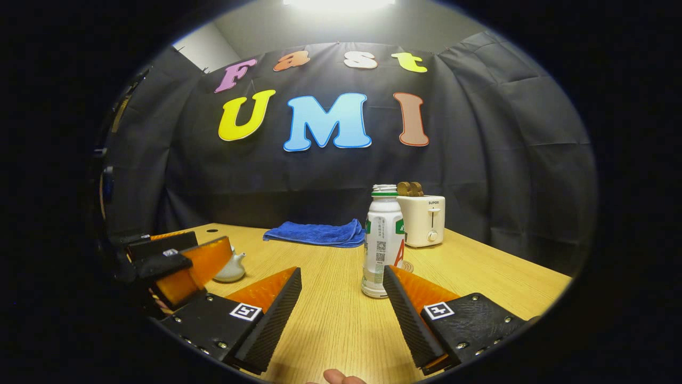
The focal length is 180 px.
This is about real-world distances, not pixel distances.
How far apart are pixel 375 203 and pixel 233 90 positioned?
3.389ft

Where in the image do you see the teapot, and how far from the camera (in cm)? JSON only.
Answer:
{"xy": [230, 271], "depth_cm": 23.6}

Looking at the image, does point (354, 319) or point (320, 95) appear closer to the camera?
point (354, 319)

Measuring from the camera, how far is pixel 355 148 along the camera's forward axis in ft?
2.137

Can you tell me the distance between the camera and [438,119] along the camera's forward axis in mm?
659

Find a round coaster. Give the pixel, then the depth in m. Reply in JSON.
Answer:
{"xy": [408, 265], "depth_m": 0.336}

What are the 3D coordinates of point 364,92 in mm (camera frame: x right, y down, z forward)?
(104, -545, 641)

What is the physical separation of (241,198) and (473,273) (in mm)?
861

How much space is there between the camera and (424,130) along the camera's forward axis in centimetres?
66.1

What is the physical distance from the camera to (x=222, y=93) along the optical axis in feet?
1.963

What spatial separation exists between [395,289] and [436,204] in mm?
406

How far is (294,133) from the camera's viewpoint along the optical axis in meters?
0.637

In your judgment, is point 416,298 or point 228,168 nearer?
point 416,298

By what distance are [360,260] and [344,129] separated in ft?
1.794

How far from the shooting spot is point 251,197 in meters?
0.665

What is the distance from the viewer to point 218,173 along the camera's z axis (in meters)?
0.625

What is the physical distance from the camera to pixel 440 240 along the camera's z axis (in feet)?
1.458

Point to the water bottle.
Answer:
(382, 240)

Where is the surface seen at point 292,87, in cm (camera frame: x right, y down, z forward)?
(-23.9, -59.0, 63.2)

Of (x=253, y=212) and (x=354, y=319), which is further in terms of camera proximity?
(x=253, y=212)

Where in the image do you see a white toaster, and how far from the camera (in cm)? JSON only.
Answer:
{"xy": [423, 218], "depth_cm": 43.8}
